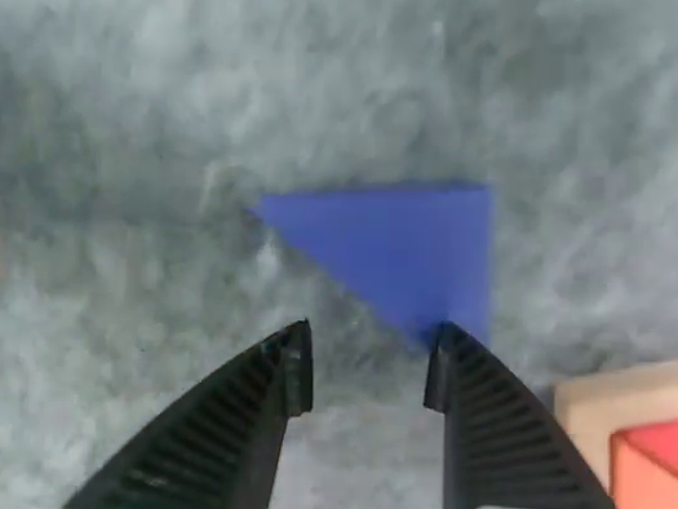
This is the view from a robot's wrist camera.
point 105,218 / point 233,328 distance (centimetres) = 3.6
measured depth of the dark-blue triangle located at 404,242 (centimetres) = 12.6
point 441,221 distance to camera (centimetres) = 12.4
